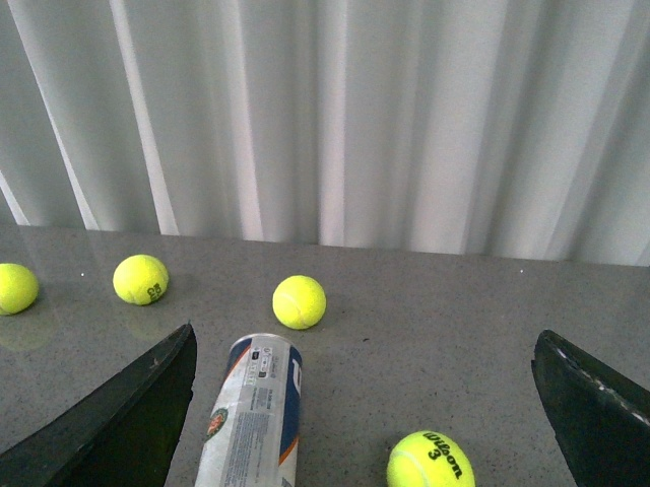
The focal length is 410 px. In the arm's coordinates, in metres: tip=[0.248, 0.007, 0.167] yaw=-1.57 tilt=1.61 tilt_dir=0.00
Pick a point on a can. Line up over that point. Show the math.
Can: at (251, 440)
Where the gripper would land: below the picture
Offset right in the picture ≈ -0.071 m
Offset up in the picture ≈ 0.129 m
Picture right, in the arm's axes = (cos(yaw), sin(yaw)) = (cos(-1.57), sin(-1.57)) = (0.001, -1.000)
Picture up, in the arm's axes = (-sin(yaw), cos(yaw)) = (1.000, 0.001)
Move = offset right · picture right + offset up · picture up = -0.071 · (0.001, -1.000) + 0.129 · (1.000, 0.001) = (0.129, 0.071) m
Goal = tip + move = (0.248, 0.007) + (0.129, 0.071) = (0.377, 0.078) m
Distance to move = √(0.129² + 0.071²) = 0.147 m
Already lined up (within 0.02 m)? 0.147 ≥ 0.02, so no
